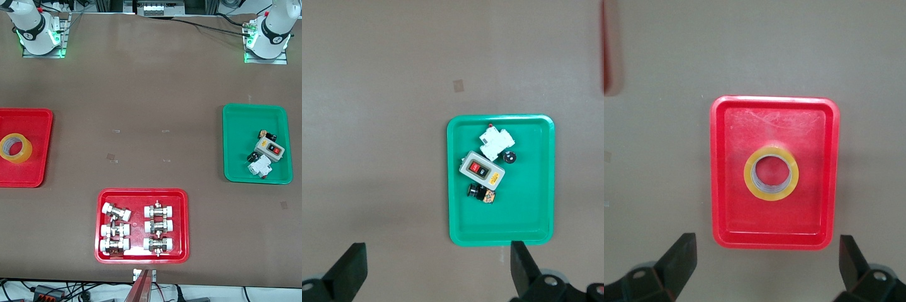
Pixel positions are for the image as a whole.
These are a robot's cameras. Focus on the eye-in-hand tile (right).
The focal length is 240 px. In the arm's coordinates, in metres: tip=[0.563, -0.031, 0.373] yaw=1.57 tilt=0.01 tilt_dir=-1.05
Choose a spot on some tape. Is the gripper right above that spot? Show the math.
Tape: at (771, 173)
Spot straight below the gripper: (781, 158)
Gap right in the picture ~ -0.024 m
Gap up in the picture ~ -0.034 m
Picture right, in the arm's axes = (cos(yaw), sin(yaw)) = (cos(1.57), sin(1.57)) = (0.001, 1.000)
Picture up, in the arm's axes = (-sin(yaw), cos(yaw)) = (-1.000, 0.001)
Move = gap right * picture right + gap up * picture up = -0.024 * (0.001, 1.000) + (-0.034) * (-1.000, 0.001) = (0.034, -0.024) m
Goal = tip + move = (0.563, -0.031) + (0.034, -0.024) = (0.597, -0.055) m
Length of the move = sqrt(0.034**2 + (-0.024)**2) = 0.042 m
Lined up (within 0.02 m)? 0.042 >= 0.02, so no
